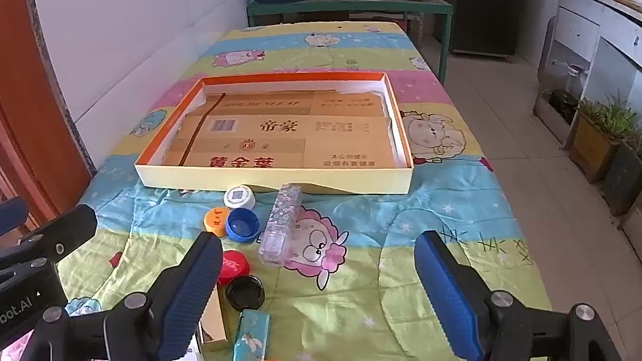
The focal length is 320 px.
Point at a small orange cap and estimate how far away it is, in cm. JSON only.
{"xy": [214, 220], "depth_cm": 27.7}
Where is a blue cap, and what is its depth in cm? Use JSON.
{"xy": [242, 224], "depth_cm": 27.2}
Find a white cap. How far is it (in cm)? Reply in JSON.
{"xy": [239, 197], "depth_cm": 29.8}
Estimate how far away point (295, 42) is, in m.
0.717
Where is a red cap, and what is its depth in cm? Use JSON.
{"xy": [234, 264], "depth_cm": 23.7}
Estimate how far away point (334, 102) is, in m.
0.455
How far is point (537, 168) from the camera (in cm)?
108.2
